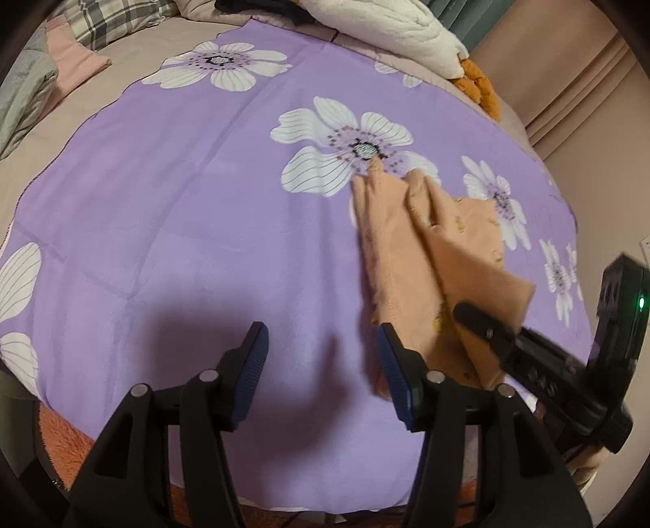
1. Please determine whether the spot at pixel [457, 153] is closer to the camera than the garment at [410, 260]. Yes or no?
No.
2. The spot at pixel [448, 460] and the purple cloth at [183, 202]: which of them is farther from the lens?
The purple cloth at [183, 202].
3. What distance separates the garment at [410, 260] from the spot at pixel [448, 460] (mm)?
174 millimeters.
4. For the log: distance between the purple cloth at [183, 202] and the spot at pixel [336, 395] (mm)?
178 millimeters.
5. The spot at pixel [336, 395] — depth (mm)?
150 millimeters.
